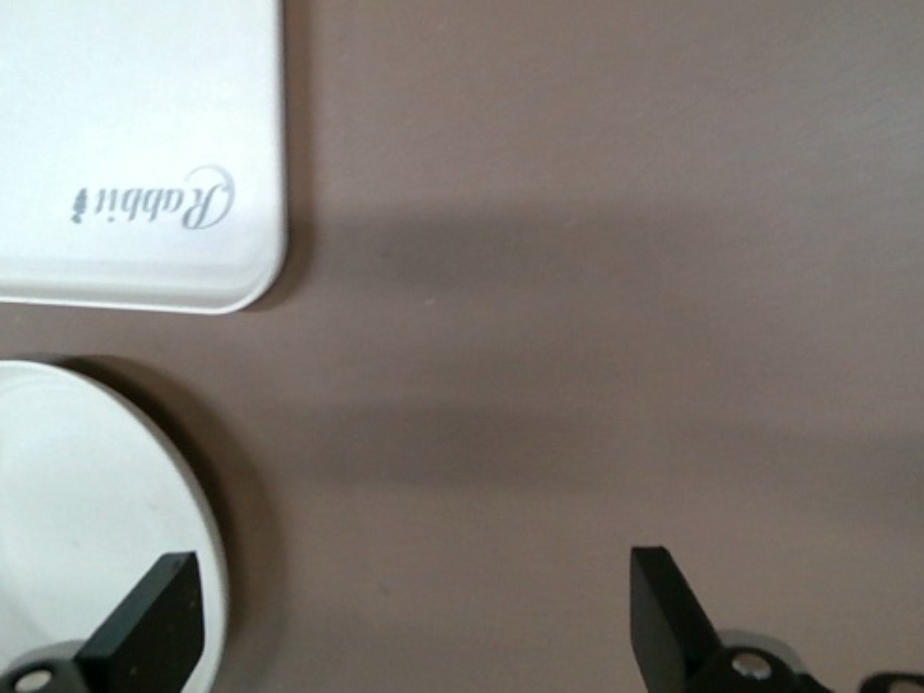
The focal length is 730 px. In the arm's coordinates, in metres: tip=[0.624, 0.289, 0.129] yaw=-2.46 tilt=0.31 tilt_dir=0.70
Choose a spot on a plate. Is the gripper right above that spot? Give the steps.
Plate: at (36, 492)
Going straight down, the gripper lands at: (534, 413)
Offset right in the picture: about -0.251 m
Offset up in the picture: about -0.059 m
Picture right, in the arm's axes = (cos(yaw), sin(yaw)) = (cos(-2.46), sin(-2.46)) = (-0.777, -0.630)
Picture up, in the arm's axes = (-sin(yaw), cos(yaw)) = (0.630, -0.777)
Move = offset right * picture right + offset up * picture up = -0.251 * (-0.777, -0.630) + (-0.059) * (0.630, -0.777) = (0.158, 0.204) m
Goal = tip + move = (0.624, 0.289) + (0.158, 0.204) = (0.782, 0.493) m
Length of the move = sqrt(0.158^2 + 0.204^2) = 0.258 m
Lined up (within 0.02 m)? 0.258 >= 0.02, so no
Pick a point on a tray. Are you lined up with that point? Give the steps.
Tray: at (70, 4)
Going straight down, the gripper lands at: (534, 413)
Offset right in the picture: about -0.203 m
Offset up in the picture: about 0.170 m
Picture right, in the arm's axes = (cos(yaw), sin(yaw)) = (cos(-2.46), sin(-2.46)) = (-0.777, -0.630)
Picture up, in the arm's axes = (-sin(yaw), cos(yaw)) = (0.630, -0.777)
Move = offset right * picture right + offset up * picture up = -0.203 * (-0.777, -0.630) + 0.170 * (0.630, -0.777) = (0.265, -0.004) m
Goal = tip + move = (0.624, 0.289) + (0.265, -0.004) = (0.889, 0.285) m
Length of the move = sqrt(0.265^2 + (-0.004)^2) = 0.265 m
Lined up (within 0.02 m)? 0.265 >= 0.02, so no
